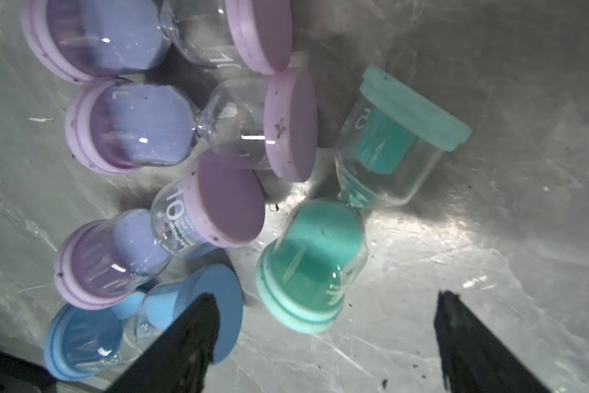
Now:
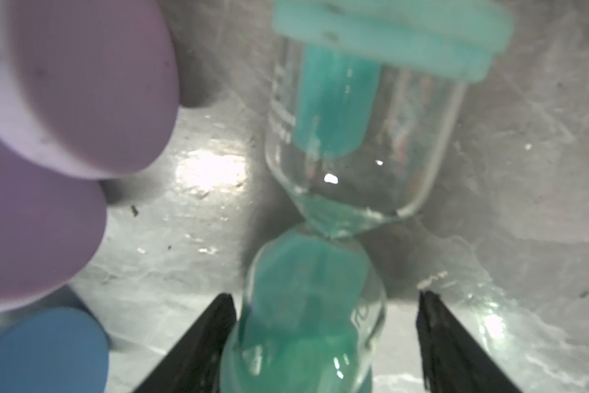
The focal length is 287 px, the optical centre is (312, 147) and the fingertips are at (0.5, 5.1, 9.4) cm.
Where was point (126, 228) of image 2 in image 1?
[270, 218]
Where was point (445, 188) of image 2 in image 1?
[483, 213]
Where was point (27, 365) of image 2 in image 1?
[210, 295]
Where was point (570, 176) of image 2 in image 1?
[581, 212]
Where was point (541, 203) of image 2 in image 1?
[558, 230]
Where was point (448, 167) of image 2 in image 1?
[485, 198]
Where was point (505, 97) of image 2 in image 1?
[527, 153]
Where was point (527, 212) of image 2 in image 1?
[548, 237]
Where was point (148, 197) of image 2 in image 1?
[286, 199]
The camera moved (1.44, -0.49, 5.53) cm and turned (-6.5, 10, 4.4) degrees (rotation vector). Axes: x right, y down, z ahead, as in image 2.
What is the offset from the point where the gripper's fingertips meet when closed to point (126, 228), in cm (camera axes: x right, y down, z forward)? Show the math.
In image 1: (270, 218)
Lens distortion: small
With the camera's turn undone = (270, 218) rotated by (6.5, -10, -4.4) degrees = (223, 191)
Shift in x = 223 - 126 = 97 px
Pixels from centre = 223 - 312 = -89 px
Depth = (focal length * move right - pixels from centre * move ahead) / shift = (287 * 1.44 - (-89) * 5.53) / 97 = (413.28 - (-492.17)) / 97 = 905.45 / 97 = 9.3 cm
Right of the camera = (x - centre x) * depth / focal length = (126 - 312) * 9.3 / 287 = -6.0 cm
Down from the camera = (y - centre y) * depth / focal length = (228 - 147) * 9.3 / 287 = 2.6 cm
Offset = (right, down, depth) - fingertips = (-6.0, 2.6, 9.3) - (0.5, 5.1, 9.4) = (-6.5, -2.5, -0.1) cm
Would closing now pinch that exact spot? no
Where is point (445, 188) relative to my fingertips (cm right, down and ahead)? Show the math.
In image 1: (483, 213)
Lens distortion: small, but non-square pixels can throw off triangulation
Depth ~ 9.0 cm
Right of the camera = (x - centre x) * depth / focal length = (445 - 312) * 9.0 / 287 = 4.2 cm
Down from the camera = (y - centre y) * depth / focal length = (188 - 147) * 9.0 / 287 = 1.3 cm
Offset = (right, down, depth) - fingertips = (4.2, 1.3, 9.0) - (0.5, 5.1, 9.4) = (3.7, -3.8, -0.4) cm
Would closing now pinch that exact spot? no
